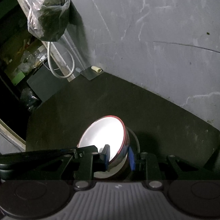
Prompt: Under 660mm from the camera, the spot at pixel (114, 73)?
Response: Yes.

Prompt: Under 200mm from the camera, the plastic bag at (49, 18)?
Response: No.

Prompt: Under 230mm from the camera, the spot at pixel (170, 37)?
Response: Yes.

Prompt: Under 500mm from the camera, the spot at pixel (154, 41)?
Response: Yes.

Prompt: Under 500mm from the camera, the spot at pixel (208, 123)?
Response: Yes.

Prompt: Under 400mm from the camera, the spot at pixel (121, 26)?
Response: Yes.

